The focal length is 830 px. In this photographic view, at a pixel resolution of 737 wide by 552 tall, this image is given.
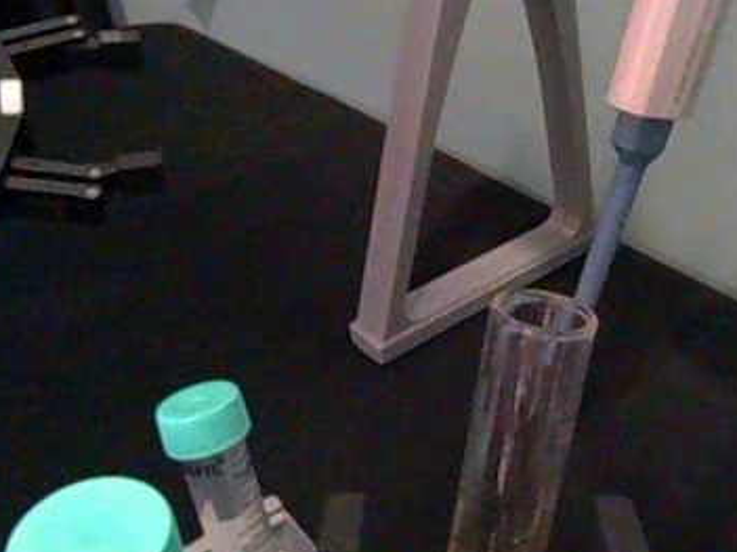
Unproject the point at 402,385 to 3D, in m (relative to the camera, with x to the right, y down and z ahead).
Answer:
(0.017, 0.052, 0.392)

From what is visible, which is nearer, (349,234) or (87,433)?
(87,433)

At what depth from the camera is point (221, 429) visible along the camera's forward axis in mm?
208

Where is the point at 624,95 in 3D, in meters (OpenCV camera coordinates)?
(0.076, -0.054, 0.240)

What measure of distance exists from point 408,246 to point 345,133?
26.3 centimetres

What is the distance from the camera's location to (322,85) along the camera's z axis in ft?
2.269

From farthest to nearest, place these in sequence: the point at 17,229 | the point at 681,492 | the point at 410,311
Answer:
the point at 17,229 > the point at 410,311 > the point at 681,492

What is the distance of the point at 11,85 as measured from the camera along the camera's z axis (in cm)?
35.5

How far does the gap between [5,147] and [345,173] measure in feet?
0.876

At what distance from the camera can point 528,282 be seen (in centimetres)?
45.0

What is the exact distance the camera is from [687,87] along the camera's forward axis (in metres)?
0.238

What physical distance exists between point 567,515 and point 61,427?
0.745 feet

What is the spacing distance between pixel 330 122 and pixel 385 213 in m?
0.278

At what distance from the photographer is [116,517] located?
186mm

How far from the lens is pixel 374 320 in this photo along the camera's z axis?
0.402 metres

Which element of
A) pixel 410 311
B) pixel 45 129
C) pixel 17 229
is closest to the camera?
pixel 410 311

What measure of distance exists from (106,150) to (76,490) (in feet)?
1.539

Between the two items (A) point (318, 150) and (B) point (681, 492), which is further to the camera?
(A) point (318, 150)

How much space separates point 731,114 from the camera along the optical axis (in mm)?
393

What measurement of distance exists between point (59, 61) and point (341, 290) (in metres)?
0.179

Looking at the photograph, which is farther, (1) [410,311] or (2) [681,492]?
(1) [410,311]

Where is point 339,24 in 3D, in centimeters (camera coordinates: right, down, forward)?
(-2.2, -19.5, 64.0)

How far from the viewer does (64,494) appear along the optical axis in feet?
0.633
